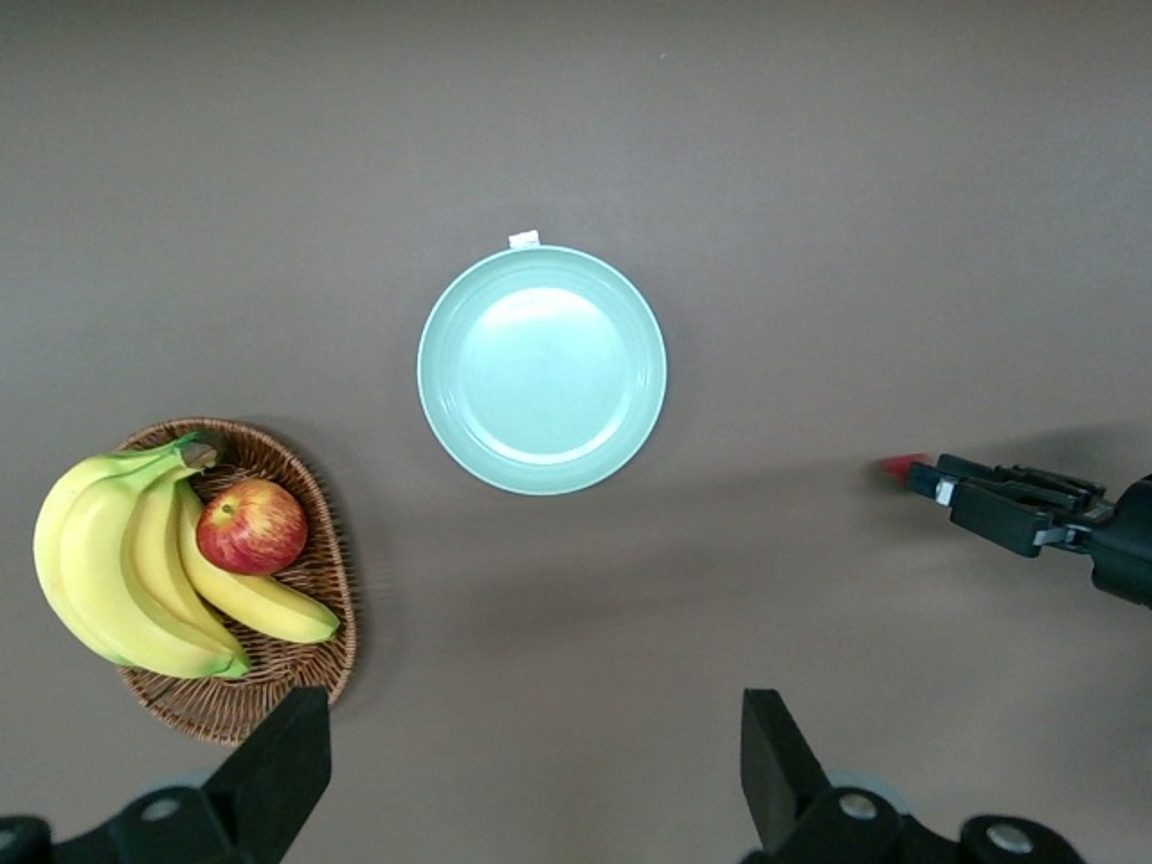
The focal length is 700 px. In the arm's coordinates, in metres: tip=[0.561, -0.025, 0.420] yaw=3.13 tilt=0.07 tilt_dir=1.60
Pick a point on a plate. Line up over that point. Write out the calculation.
Plate: at (542, 368)
Where the gripper would land: (567, 435)
Gap right in the picture ~ -0.020 m
Gap up in the picture ~ 0.056 m
Picture right, in the arm's axes = (cos(yaw), sin(yaw)) = (cos(3.13), sin(3.13)) = (-1.000, 0.012)
Picture up, in the arm's axes = (-sin(yaw), cos(yaw)) = (-0.012, -1.000)
Move = gap right * picture right + gap up * picture up = -0.020 * (-1.000, 0.012) + 0.056 * (-0.012, -1.000) = (0.019, -0.056) m
Goal = tip + move = (0.561, -0.025) + (0.019, -0.056) = (0.580, -0.081) m
Length of the move = sqrt(0.019**2 + (-0.056)**2) = 0.059 m
Lined up before the move (within 0.02 m)? 0.059 >= 0.02, so no
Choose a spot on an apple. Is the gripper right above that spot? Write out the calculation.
Apple: at (254, 526)
Where the gripper would land: (567, 435)
Gap right in the picture ~ -0.236 m
Gap up in the picture ~ -0.055 m
Picture right, in the arm's axes = (cos(yaw), sin(yaw)) = (cos(3.13), sin(3.13)) = (-1.000, 0.012)
Picture up, in the arm's axes = (-sin(yaw), cos(yaw)) = (-0.012, -1.000)
Move = gap right * picture right + gap up * picture up = -0.236 * (-1.000, 0.012) + (-0.055) * (-0.012, -1.000) = (0.237, 0.052) m
Goal = tip + move = (0.561, -0.025) + (0.237, 0.052) = (0.798, 0.027) m
Length of the move = sqrt(0.237**2 + 0.052**2) = 0.243 m
Lined up (within 0.02 m)? 0.243 >= 0.02, so no
